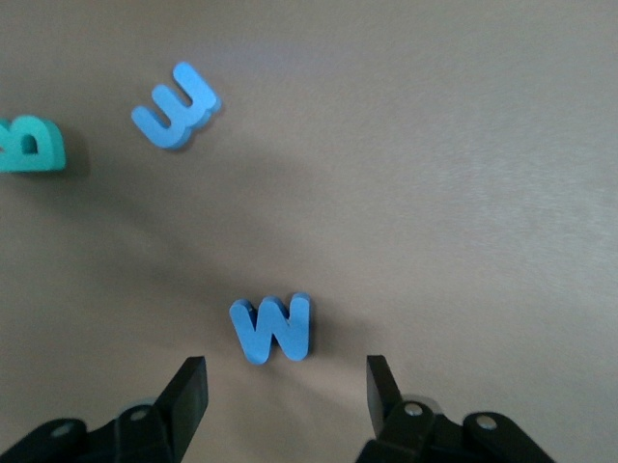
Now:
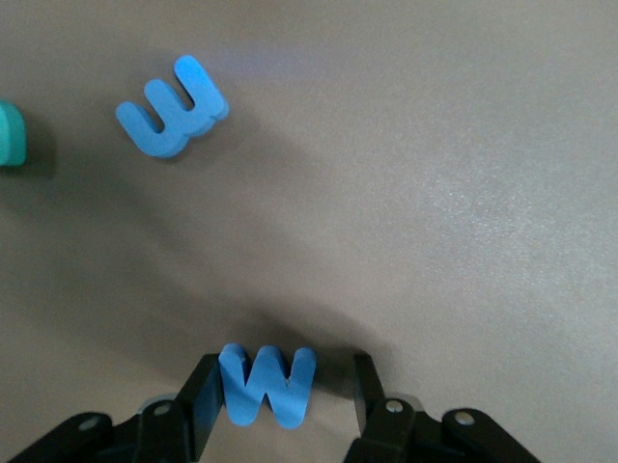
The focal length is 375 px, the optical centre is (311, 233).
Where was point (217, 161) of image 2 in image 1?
[217, 147]
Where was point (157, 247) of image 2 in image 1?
[176, 223]
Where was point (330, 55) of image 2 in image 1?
[299, 47]
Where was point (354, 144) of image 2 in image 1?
[327, 119]
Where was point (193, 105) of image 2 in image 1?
[191, 102]
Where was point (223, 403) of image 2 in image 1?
[242, 348]
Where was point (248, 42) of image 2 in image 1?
[231, 45]
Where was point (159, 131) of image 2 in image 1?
[167, 127]
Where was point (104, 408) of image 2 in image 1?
[148, 360]
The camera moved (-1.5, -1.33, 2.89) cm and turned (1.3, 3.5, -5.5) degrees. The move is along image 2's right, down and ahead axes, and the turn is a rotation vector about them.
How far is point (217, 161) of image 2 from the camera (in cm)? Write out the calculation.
Same point in image 1: (217, 147)
Lens distortion: small
With the camera's turn undone = (217, 147) rotated by (-1.3, -3.5, 5.5) degrees = (201, 145)
Parallax in x = 201 - 217 = -16 px
Pixels from centre = 201 - 311 = -110 px
Depth = (focal length * move right - pixels from centre * move ahead) / parallax = (375 * (-1.5) - (-110) * 2.89) / (-16) = (-562.5 - (-317.9)) / (-16) = -244.6 / (-16) = 15.3 cm
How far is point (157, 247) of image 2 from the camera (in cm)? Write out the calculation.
Same point in image 1: (176, 223)
Lens distortion: small
With the camera's turn undone = (176, 223) rotated by (-1.3, -3.5, 5.5) degrees = (151, 217)
Parallax in y = 217 - 247 = -30 px
Pixels from centre = 217 - 233 = -16 px
Depth = (focal length * move down - pixels from centre * move ahead) / parallax = (375 * (-1.33) - (-16) * 2.89) / (-30) = (-498.75 - (-46.24)) / (-30) = -452.51 / (-30) = 15.1 cm
